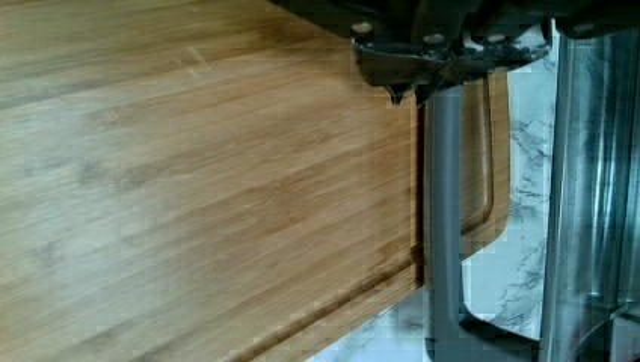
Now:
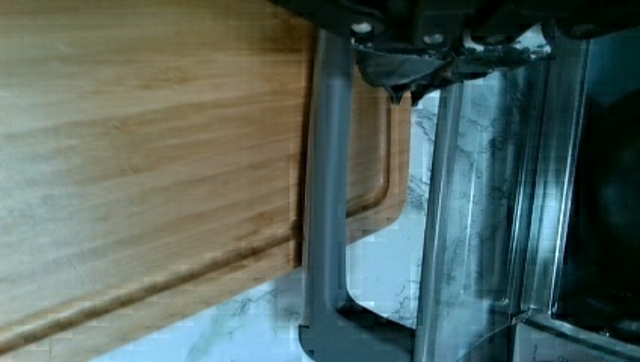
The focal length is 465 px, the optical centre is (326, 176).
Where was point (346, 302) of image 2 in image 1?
[464, 315]
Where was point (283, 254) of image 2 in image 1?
[406, 277]
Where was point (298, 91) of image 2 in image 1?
[411, 131]
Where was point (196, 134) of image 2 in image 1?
[336, 184]
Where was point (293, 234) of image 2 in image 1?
[414, 259]
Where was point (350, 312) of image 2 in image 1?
[471, 325]
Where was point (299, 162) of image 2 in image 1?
[416, 193]
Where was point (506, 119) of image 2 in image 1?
[593, 120]
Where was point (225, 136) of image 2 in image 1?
[357, 181]
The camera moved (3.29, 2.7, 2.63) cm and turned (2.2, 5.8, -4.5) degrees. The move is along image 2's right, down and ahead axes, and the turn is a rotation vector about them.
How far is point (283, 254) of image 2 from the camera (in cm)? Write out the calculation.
Same point in image 1: (406, 277)
Lens distortion: small
With the camera's turn undone = (406, 277) rotated by (-2.2, -5.8, 4.5) degrees = (350, 299)
Disparity in x = 350 - 283 = 67 px
Pixels from centre = 350 - 326 = 24 px
Depth = (focal length * move right - pixels from centre * move ahead) / disparity = (465 * 3.29 - 24 * 2.63) / 67 = (1529.85 - 63.12) / 67 = 1466.73 / 67 = 21.9 cm
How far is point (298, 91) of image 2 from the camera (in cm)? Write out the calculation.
Same point in image 1: (411, 131)
Lens distortion: small
With the camera's turn undone = (411, 131) rotated by (-2.2, -5.8, 4.5) degrees = (365, 154)
Disparity in x = 365 - 298 = 67 px
Pixels from centre = 365 - 326 = 39 px
Depth = (focal length * move right - pixels from centre * move ahead) / disparity = (465 * 3.29 - 39 * 2.63) / 67 = (1529.85 - 102.57) / 67 = 1427.28 / 67 = 21.3 cm
